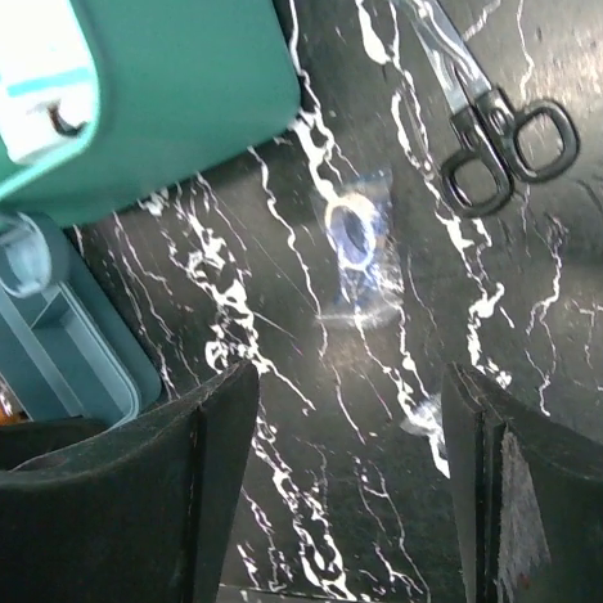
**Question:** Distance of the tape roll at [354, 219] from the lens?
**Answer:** The depth is 10.3 in.

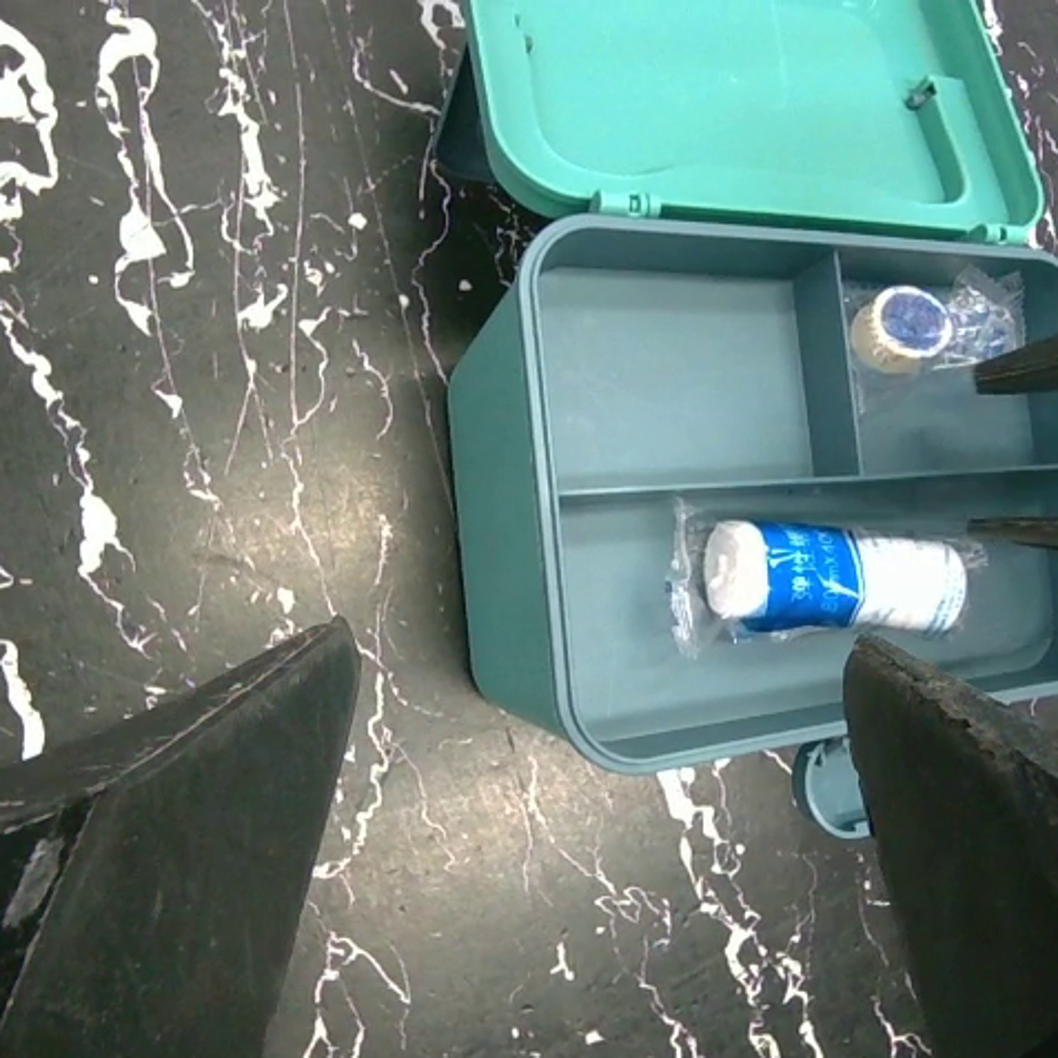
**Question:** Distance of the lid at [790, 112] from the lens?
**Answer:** The depth is 12.9 in.

